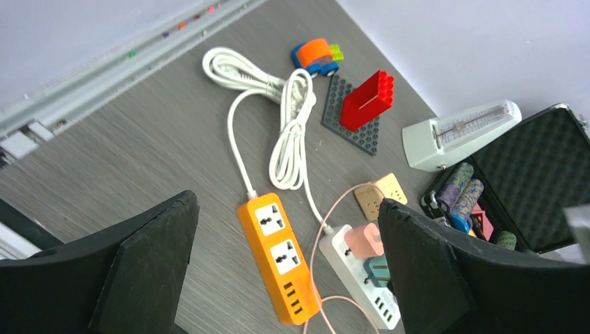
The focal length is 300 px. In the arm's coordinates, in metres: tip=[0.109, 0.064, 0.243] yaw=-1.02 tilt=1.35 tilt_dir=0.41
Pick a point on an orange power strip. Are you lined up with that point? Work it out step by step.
Orange power strip: at (277, 253)
Spot straight below the gripper: (178, 261)
Gap right in the picture ~ 0.107 m
Gap up in the picture ~ 0.013 m
Picture right, in the arm's axes = (cos(yaw), sin(yaw)) = (cos(-1.02), sin(-1.02)) = (0.523, -0.852)
Picture up, in the arm's axes = (-sin(yaw), cos(yaw)) = (0.852, 0.523)
Move = gap right * picture right + gap up * picture up = 0.107 * (0.523, -0.852) + 0.013 * (0.852, 0.523) = (0.067, -0.084) m
New position = tip + move = (0.109, 0.064) + (0.067, -0.084) = (0.176, -0.020) m
Distance to move = sqrt(0.067**2 + (-0.084)**2) = 0.107 m
Lined up (within 0.02 m)? 0.107 >= 0.02, so no
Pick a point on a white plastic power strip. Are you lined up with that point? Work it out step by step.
White plastic power strip: at (376, 299)
Spot straight below the gripper: (178, 261)
Gap right in the picture ~ 0.271 m
Gap up in the picture ~ -0.037 m
Picture right, in the arm's axes = (cos(yaw), sin(yaw)) = (cos(-1.02), sin(-1.02)) = (0.523, -0.852)
Picture up, in the arm's axes = (-sin(yaw), cos(yaw)) = (0.852, 0.523)
Move = gap right * picture right + gap up * picture up = 0.271 * (0.523, -0.852) + (-0.037) * (0.852, 0.523) = (0.110, -0.250) m
New position = tip + move = (0.109, 0.064) + (0.110, -0.250) = (0.219, -0.186) m
Distance to move = sqrt(0.110**2 + (-0.250)**2) = 0.273 m
Lined up (within 0.02 m)? 0.273 >= 0.02, so no
